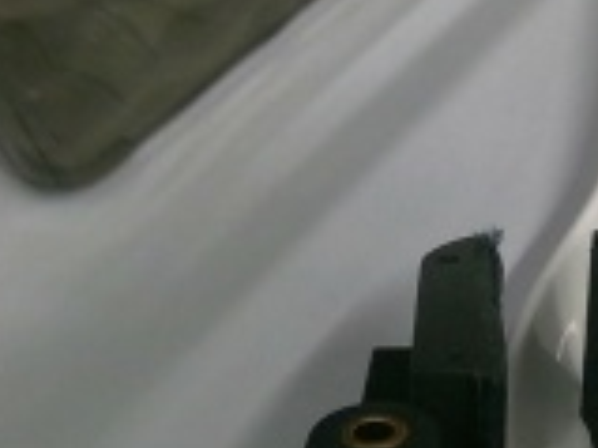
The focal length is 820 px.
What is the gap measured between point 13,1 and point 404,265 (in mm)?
62

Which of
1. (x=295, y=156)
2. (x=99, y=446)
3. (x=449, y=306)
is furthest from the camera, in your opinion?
(x=295, y=156)

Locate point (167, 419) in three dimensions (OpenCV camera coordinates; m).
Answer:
(-0.017, 0.027, 0.117)

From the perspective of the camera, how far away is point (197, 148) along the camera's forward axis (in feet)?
0.459

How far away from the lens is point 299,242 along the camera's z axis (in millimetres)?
129

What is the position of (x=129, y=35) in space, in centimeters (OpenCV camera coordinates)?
(-2.3, -2.7, 12.4)

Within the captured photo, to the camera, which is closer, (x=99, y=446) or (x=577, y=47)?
(x=99, y=446)

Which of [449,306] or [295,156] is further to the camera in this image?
[295,156]

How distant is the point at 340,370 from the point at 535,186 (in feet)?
0.143

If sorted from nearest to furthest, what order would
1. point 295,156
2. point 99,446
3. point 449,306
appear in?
point 449,306 → point 99,446 → point 295,156

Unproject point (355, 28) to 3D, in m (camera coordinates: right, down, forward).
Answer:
(0.011, -0.035, 0.151)

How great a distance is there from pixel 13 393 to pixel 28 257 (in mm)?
21

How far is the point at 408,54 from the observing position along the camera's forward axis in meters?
0.147

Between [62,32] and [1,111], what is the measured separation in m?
0.014

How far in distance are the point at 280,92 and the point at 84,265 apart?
0.043 metres

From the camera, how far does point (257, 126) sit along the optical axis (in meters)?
0.141

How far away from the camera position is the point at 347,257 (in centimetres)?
12.7

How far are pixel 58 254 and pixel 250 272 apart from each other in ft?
0.094

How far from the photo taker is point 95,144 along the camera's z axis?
0.436 ft

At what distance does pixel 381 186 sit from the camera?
0.133 metres

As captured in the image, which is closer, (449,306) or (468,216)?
(449,306)

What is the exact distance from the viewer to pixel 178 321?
4.89 inches

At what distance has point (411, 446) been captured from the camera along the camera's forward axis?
6.3cm
